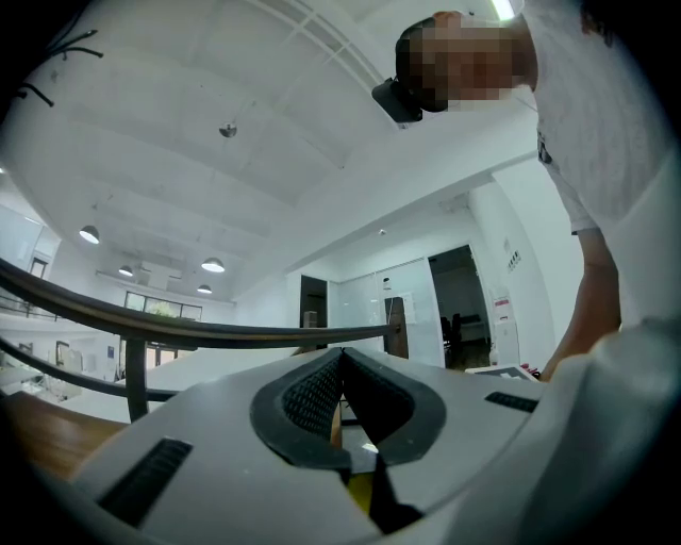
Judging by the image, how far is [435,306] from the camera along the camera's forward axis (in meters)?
3.64

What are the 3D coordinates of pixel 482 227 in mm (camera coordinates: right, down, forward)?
(3186, -1035, 2875)

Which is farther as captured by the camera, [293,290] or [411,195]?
[293,290]

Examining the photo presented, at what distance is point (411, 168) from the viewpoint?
2043 mm

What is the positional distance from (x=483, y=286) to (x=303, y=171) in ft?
16.12

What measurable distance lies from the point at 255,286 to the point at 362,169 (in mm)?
5604

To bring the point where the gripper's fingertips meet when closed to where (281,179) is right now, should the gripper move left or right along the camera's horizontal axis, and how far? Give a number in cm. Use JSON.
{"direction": "left", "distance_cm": 146.3}

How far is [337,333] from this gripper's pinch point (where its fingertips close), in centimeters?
73.5

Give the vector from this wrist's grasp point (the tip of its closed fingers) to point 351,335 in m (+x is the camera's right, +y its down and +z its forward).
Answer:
(0.050, 0.319, 0.798)

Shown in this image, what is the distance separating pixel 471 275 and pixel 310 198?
4691 mm

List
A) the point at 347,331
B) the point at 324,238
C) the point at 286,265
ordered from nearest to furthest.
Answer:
the point at 347,331 < the point at 324,238 < the point at 286,265

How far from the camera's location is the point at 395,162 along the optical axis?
2.24 metres

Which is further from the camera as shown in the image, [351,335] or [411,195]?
[411,195]

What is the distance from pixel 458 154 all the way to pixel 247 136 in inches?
142.47

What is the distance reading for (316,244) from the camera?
10.671 ft

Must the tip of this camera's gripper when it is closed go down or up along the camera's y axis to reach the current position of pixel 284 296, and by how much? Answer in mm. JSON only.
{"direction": "down", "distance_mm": 626}

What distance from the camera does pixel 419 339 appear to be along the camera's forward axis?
372.7cm

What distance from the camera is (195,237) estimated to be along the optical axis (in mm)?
4609

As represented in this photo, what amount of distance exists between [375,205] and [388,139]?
1.42 meters

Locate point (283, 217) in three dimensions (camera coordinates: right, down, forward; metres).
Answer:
(-1.763, -1.676, 4.563)

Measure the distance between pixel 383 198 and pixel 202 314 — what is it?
9.86 meters

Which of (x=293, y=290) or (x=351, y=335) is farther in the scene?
(x=293, y=290)

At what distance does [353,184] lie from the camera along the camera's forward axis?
2791mm

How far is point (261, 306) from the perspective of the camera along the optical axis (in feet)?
17.59

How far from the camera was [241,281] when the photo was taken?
6442mm

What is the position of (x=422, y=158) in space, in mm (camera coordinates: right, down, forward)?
(1200, -1701, 1926)

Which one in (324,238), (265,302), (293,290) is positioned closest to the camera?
(324,238)
